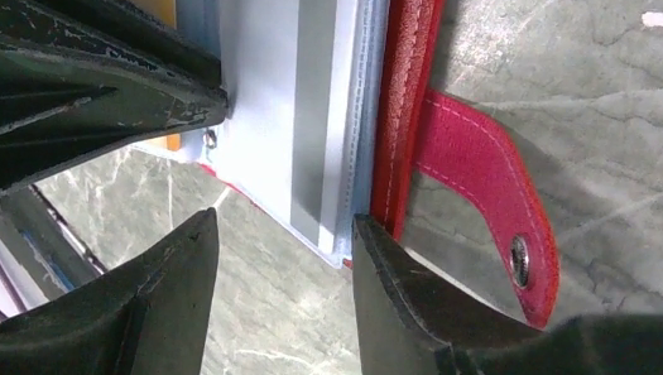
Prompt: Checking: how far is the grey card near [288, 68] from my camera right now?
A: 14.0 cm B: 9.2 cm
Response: A

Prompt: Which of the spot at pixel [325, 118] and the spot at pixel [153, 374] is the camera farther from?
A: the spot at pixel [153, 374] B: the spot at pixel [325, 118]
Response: B

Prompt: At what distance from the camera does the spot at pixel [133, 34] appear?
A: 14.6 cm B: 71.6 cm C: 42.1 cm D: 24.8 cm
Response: A

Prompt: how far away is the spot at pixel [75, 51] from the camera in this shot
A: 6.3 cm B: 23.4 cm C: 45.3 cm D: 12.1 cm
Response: D

